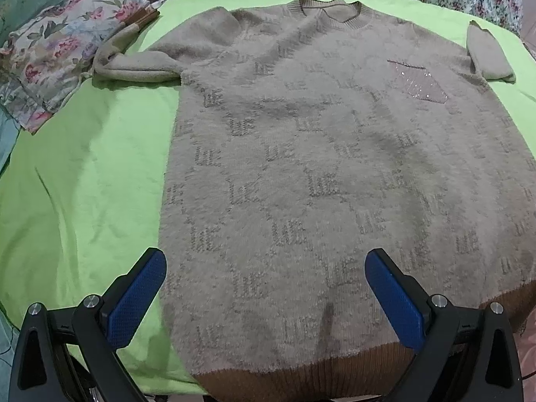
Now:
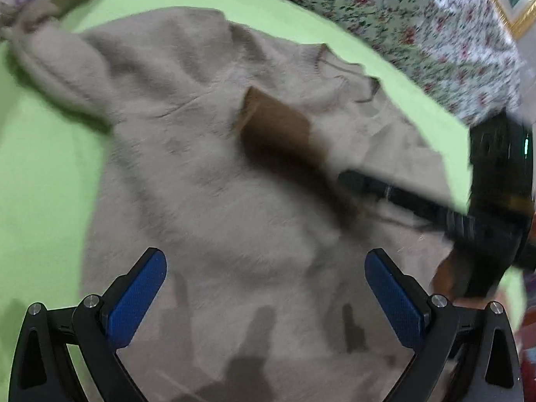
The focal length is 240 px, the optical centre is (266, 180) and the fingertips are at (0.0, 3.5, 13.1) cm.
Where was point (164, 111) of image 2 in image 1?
[209, 62]
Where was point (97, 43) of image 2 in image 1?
[156, 49]
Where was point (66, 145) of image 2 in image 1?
[156, 97]
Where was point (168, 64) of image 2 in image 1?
[202, 42]
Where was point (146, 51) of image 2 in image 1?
[187, 41]
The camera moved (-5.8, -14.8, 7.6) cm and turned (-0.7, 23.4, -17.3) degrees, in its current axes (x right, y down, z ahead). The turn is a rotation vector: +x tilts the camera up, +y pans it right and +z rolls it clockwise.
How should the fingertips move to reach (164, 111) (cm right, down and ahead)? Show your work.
Same point in image 1: (209, 62)
Lens distortion: too large to triangulate
Depth ≈ 17.9 cm
Right of the camera ≈ -8.4 cm
Down from the camera ≈ -5.6 cm
From the fingertips = (right, down, depth) - fingertips = (-8.4, -5.6, 17.9) - (0.0, 3.5, 13.1) = (-8.4, -9.1, 4.8) cm
Between the fingers? no
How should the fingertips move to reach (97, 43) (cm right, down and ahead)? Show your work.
Same point in image 1: (156, 49)
Lens distortion: too large to triangulate
Depth ≈ 15.6 cm
Right of the camera ≈ -15.9 cm
Down from the camera ≈ -12.9 cm
From the fingertips = (right, down, depth) - fingertips = (-15.9, -12.9, 15.6) - (0.0, 3.5, 13.1) = (-15.9, -16.4, 2.5) cm
Between the fingers? no
